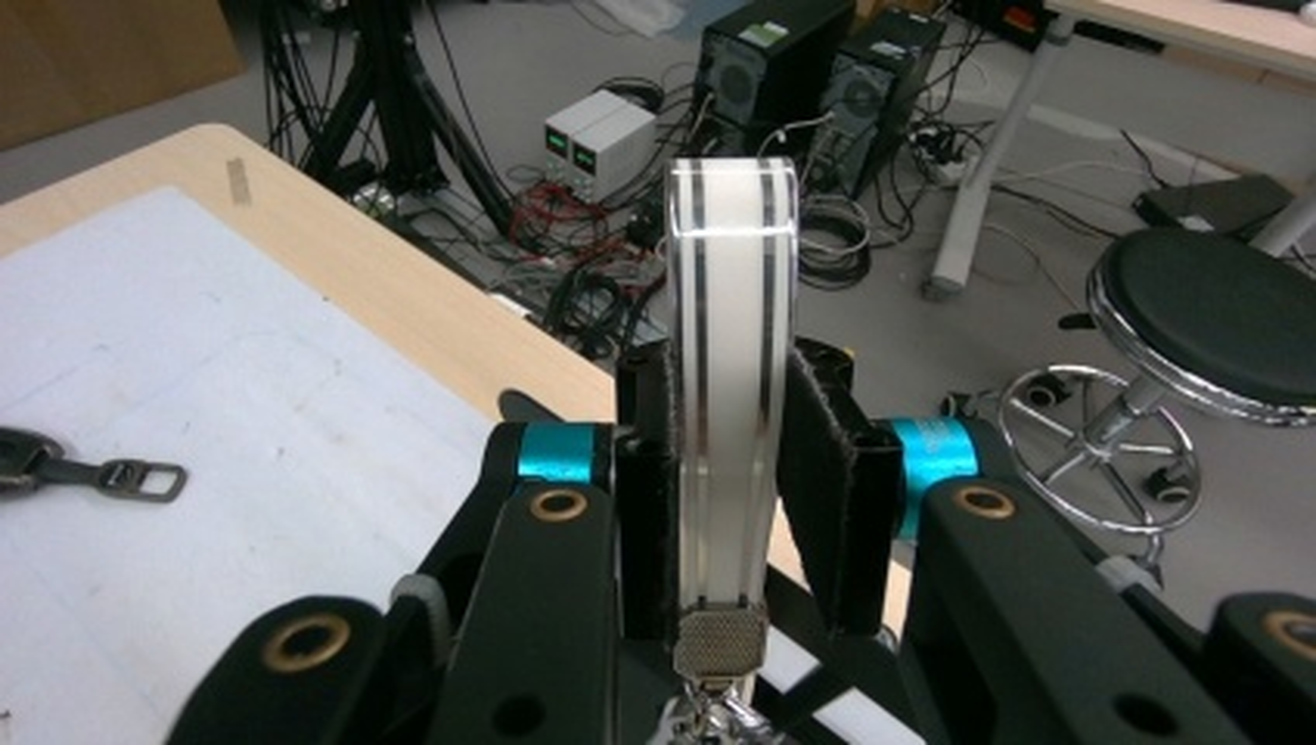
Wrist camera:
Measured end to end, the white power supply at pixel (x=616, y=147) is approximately 21.6 cm.
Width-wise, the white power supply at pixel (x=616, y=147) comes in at 14.3 cm.
